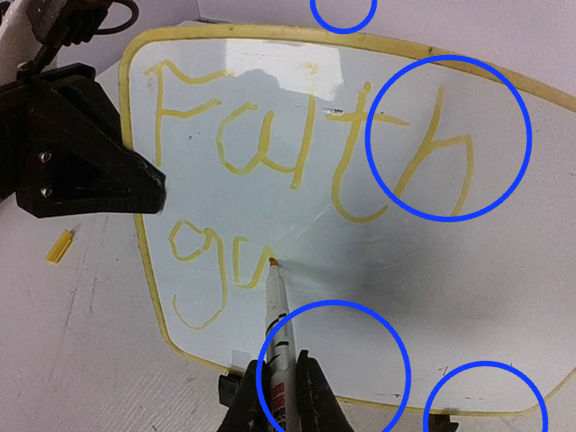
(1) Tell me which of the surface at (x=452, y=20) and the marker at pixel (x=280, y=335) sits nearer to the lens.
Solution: The marker at pixel (x=280, y=335)
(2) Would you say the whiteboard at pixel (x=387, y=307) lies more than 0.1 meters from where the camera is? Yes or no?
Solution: Yes
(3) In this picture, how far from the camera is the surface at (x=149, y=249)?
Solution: 0.170 meters
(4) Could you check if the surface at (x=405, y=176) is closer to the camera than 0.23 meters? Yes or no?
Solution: Yes
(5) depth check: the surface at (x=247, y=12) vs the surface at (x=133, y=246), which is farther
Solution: The surface at (x=247, y=12)
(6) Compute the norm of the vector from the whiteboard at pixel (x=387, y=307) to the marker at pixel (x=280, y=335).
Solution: 0.071 meters
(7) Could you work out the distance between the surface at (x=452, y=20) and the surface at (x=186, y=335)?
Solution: 0.497 meters
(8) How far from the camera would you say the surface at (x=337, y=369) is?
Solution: 0.179 meters
